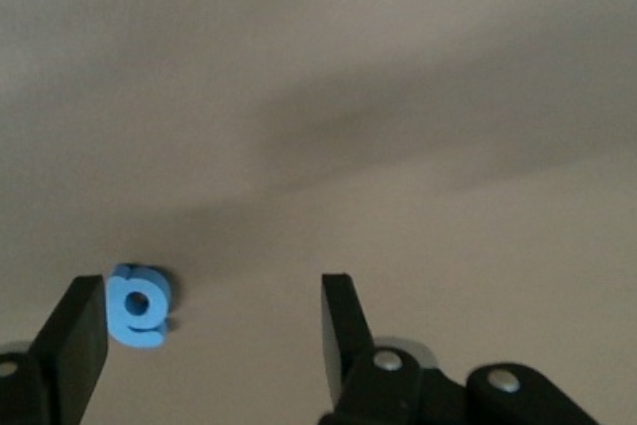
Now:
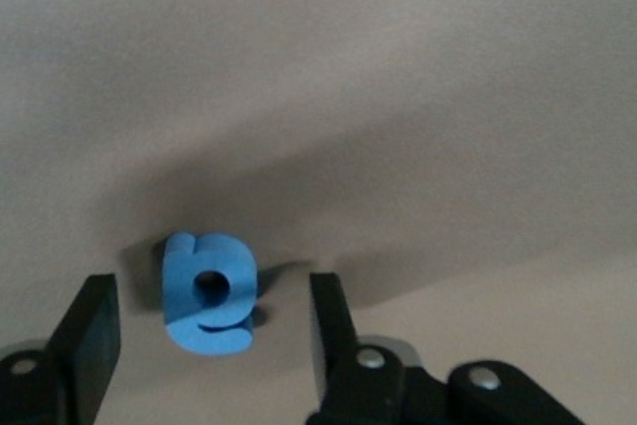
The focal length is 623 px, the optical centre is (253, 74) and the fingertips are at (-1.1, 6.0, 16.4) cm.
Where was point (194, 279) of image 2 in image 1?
[126, 297]
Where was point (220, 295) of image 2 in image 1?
[145, 308]
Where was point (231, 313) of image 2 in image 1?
[150, 320]
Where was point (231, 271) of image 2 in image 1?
[152, 293]
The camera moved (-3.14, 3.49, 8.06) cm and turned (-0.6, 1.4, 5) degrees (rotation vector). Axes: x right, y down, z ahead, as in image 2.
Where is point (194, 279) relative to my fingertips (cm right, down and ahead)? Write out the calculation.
Same point in image 1: (126, 297)
Lens distortion: small
With the camera's turn undone = (126, 297) rotated by (0.6, -1.4, -5) degrees = (130, 302)
Parallax in x = 130 - 194 = -64 px
Pixels from centre = 130 - 253 = -123 px
Depth = (focal length × move right - pixels from centre × move ahead) / parallax = (623 × (-3.14) - (-123) × 8.06) / (-64) = (-1956.22 - (-991.38)) / (-64) = -964.84 / (-64) = 15.1 cm
Right of the camera = (x - centre x) × depth / focal length = (194 - 253) × 15.1 / 623 = -1.4 cm
Down from the camera = (y - centre y) × depth / focal length = (279 - 74) × 15.1 / 623 = 5.0 cm
From the fingertips = (right, down, depth) - fingertips = (-1.4, 5.0, 15.1) - (-1.1, 6.0, 16.4) = (-0.3, -1.0, -1.3) cm
Between the fingers? maybe
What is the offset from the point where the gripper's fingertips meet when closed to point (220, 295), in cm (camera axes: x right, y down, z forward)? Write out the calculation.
Same point in image 1: (145, 308)
Lens distortion: small
With the camera's turn undone = (145, 308) rotated by (0.6, -1.4, -5) degrees = (150, 311)
Parallax in x = 150 - 220 = -70 px
Pixels from centre = 150 - 253 = -103 px
Depth = (focal length × move right - pixels from centre × move ahead) / parallax = (623 × (-3.14) - (-103) × 8.06) / (-70) = (-1956.22 - (-830.18)) / (-70) = -1126.04 / (-70) = 16.1 cm
Right of the camera = (x - centre x) × depth / focal length = (220 - 253) × 16.1 / 623 = -0.9 cm
Down from the camera = (y - centre y) × depth / focal length = (295 - 74) × 16.1 / 623 = 5.7 cm
From the fingertips = (right, down, depth) - fingertips = (-0.9, 5.7, 16.1) - (-1.1, 6.0, 16.4) = (0.2, -0.3, -0.3) cm
Between the fingers? yes
